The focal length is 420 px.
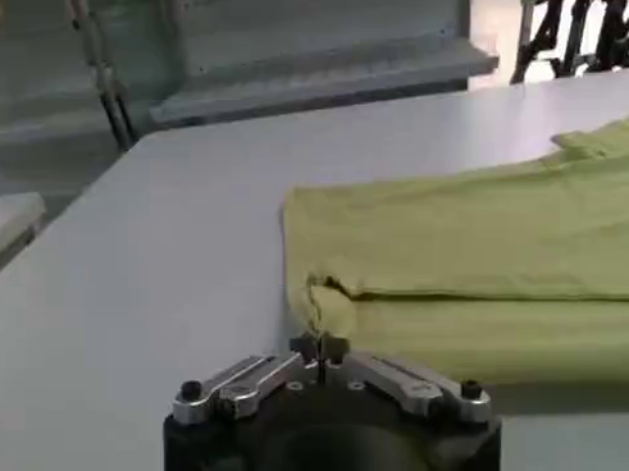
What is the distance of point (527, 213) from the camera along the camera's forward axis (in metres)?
0.36

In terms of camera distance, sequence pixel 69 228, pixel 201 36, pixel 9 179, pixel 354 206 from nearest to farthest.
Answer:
pixel 354 206 < pixel 69 228 < pixel 201 36 < pixel 9 179

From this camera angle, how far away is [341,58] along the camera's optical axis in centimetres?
129.0

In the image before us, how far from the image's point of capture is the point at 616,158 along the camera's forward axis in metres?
0.41

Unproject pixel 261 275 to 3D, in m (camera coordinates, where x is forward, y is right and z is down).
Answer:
(0.342, -0.043, 0.033)

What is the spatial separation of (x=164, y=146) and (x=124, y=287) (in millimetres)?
366

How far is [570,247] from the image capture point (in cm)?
31.6

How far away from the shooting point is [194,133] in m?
0.69

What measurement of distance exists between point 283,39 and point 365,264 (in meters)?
1.23

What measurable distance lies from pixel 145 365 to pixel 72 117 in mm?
1186

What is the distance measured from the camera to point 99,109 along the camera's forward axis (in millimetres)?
1212

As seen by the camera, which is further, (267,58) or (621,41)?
(267,58)

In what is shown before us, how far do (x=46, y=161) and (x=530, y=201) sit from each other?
5.692ft

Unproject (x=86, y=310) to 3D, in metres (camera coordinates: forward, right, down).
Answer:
(0.332, -0.186, 0.061)

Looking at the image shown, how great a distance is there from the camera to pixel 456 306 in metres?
0.27

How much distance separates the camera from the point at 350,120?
63.0 centimetres

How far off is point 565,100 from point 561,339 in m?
0.46

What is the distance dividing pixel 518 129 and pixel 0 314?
571mm

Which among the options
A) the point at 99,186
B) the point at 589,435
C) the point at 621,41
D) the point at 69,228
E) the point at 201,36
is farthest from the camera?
the point at 201,36

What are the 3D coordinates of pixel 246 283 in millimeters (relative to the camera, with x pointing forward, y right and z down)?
(336, -55, 38)

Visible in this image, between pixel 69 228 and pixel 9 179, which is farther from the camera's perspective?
pixel 9 179

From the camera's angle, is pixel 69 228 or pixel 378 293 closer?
pixel 378 293

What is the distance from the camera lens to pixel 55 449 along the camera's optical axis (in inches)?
8.97
